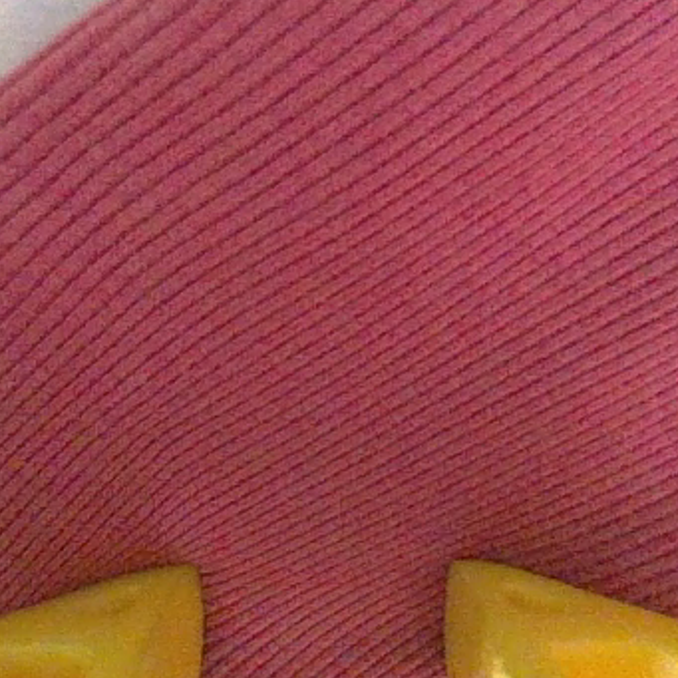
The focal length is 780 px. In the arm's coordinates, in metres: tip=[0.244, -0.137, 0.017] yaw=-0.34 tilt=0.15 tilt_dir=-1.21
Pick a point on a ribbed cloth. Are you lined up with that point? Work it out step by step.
Ribbed cloth: pixel (496, 205)
Where the gripper would land: (321, 602)
Error right in the picture ≈ 0.016 m
Error up in the picture ≈ 0.051 m
Picture right, in the arm's axes = (cos(yaw), sin(yaw)) = (cos(-0.34), sin(-0.34)) = (0.943, -0.333)
Picture up, in the arm's axes = (-sin(yaw), cos(yaw)) = (0.333, 0.943)
Move = error right × picture right + error up × picture up = 0.016 × (0.943, -0.333) + 0.051 × (0.333, 0.943) = (0.032, 0.043) m
Target = tip + move = (0.244, -0.137) + (0.032, 0.043) = (0.276, -0.094) m
Distance to move = √(0.032² + 0.043²) = 0.054 m
Lined up (within 0.02 m)? 0.054 ≥ 0.02, so no
